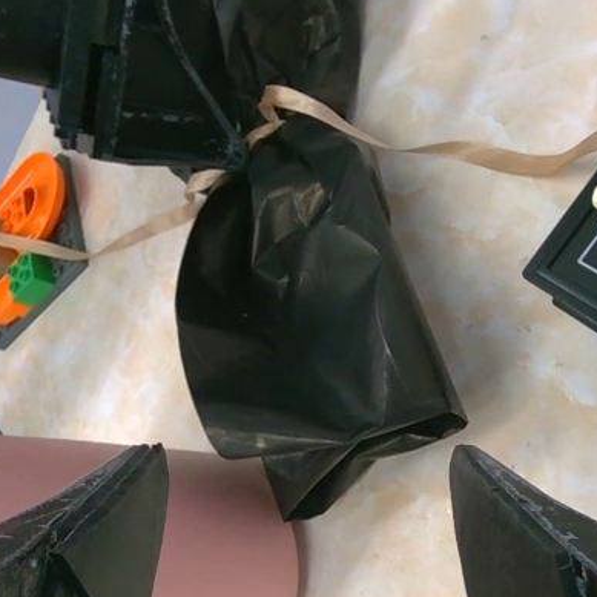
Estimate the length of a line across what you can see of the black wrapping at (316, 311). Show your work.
Physical size ≈ 10.8 cm
Edges: (183, 359), (409, 279)
Apparent size = sqrt((409 - 183)^2 + (359 - 279)^2) = 240 px
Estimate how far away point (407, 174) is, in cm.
35.2
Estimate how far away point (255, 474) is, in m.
0.34
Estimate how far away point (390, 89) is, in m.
0.37
